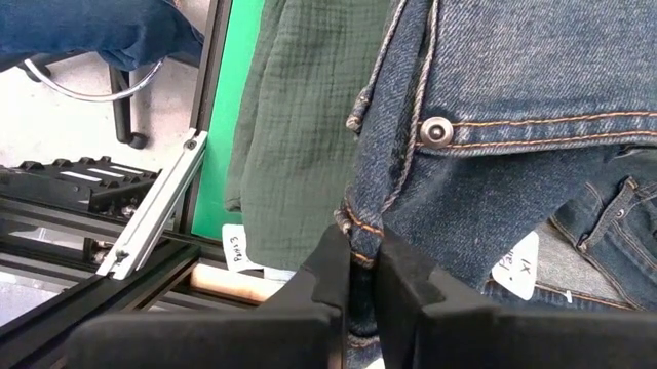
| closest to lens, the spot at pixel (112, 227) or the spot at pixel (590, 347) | The spot at pixel (590, 347). |
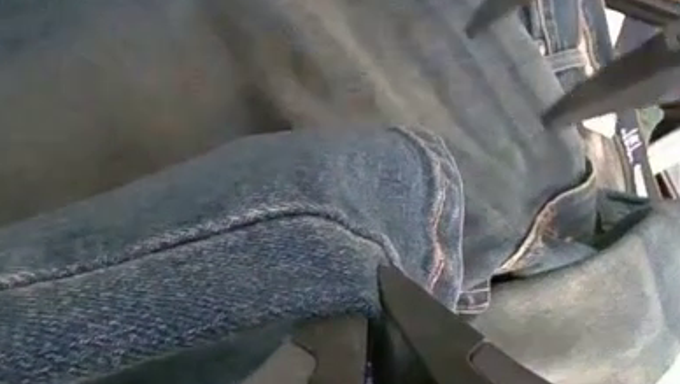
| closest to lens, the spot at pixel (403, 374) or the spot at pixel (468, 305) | The spot at pixel (403, 374). |
